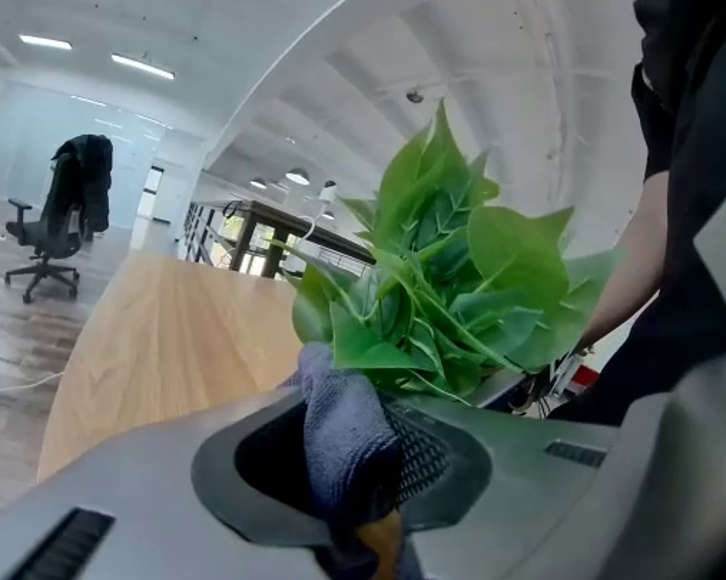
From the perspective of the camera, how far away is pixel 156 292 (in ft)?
1.032

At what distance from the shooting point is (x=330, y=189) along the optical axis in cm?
99.4

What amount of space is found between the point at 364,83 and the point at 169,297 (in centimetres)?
410.7

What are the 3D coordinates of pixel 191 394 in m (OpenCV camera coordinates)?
(-0.177, 0.113, 0.173)

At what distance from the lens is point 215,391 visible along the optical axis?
0.196 meters

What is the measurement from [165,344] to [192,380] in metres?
0.079

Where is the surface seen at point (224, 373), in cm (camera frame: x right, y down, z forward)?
(-17.2, 10.7, 22.9)

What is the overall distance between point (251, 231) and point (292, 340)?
59.7cm

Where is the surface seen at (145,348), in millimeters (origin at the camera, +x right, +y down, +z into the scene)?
(-266, 77, 185)

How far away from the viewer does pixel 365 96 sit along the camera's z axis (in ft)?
9.780

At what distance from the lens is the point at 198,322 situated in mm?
302

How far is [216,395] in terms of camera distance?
0.191 metres

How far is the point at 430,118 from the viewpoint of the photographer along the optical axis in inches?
118.57

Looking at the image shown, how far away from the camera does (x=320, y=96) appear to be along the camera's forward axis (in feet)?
10.448

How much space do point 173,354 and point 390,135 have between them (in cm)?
513.5

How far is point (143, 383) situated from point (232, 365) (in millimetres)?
115

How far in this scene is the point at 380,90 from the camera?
2771 mm
